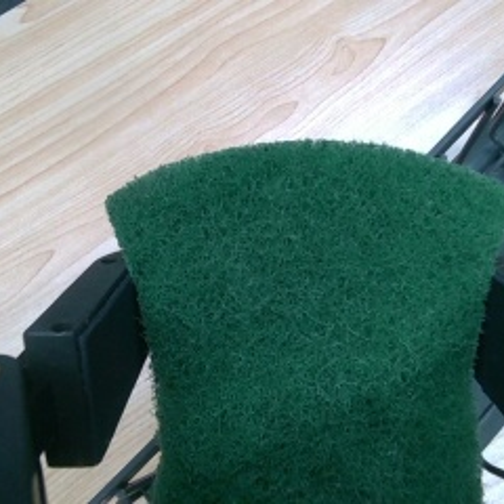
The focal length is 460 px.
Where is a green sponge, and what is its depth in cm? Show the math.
Position in the image: (309, 246)
Endpoints: (143, 321), (479, 321)
Size in the image = 479 - 143 = 336 px
Actual size: about 5.5 cm
Distance from the camera = focal length * actual size / size in the image = 460 * 5.5 / 336 = 7.5 cm
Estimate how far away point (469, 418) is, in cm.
7.3
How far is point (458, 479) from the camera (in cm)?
7.1
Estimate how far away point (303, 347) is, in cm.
7.1
